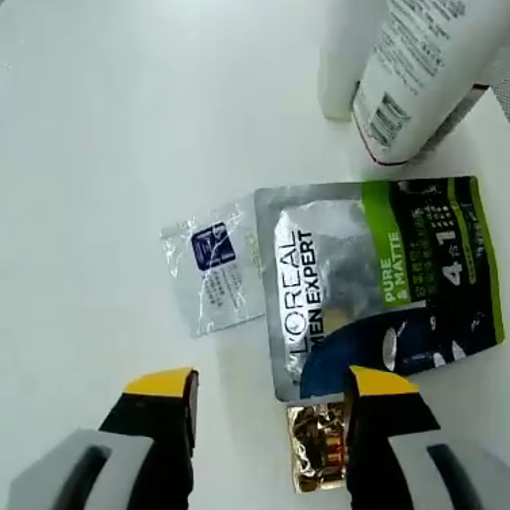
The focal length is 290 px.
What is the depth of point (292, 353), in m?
0.143
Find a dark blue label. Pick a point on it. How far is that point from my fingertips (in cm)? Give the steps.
Where the fingertips would meet: pixel (258, 352), depth ≈ 12.4 cm
Dark blue label: pixel (213, 248), depth ≈ 15.8 cm
Ahead = object depth - fingertip depth = 15.8 - 12.4 = 3.4 cm
Right of the fingertips ≈ -2.6 cm
Down from the fingertips ≈ -4.7 cm
Distance = √(ahead² + right² + down²) = √(3.4² + (-2.6)² + (-4.7)²) = 6.4 cm
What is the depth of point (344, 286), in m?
0.147
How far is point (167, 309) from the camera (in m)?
0.152
